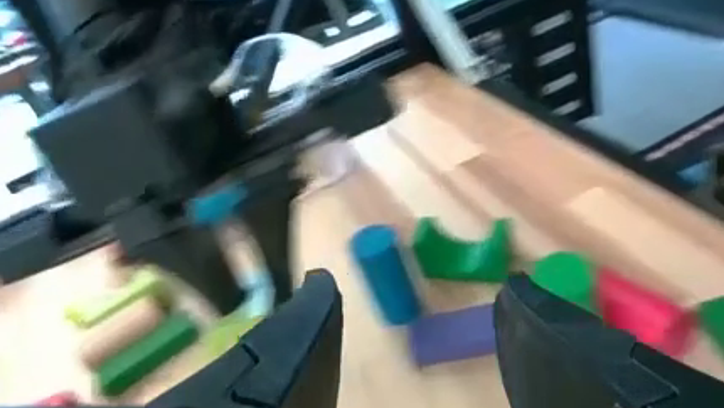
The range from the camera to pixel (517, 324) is 90 millimetres.
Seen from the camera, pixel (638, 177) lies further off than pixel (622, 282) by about 96 millimetres.
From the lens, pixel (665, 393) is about 60 millimetres away.
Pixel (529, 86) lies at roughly 707 millimetres from the camera.
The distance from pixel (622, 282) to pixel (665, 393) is 238 millimetres.
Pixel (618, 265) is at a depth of 319 millimetres.
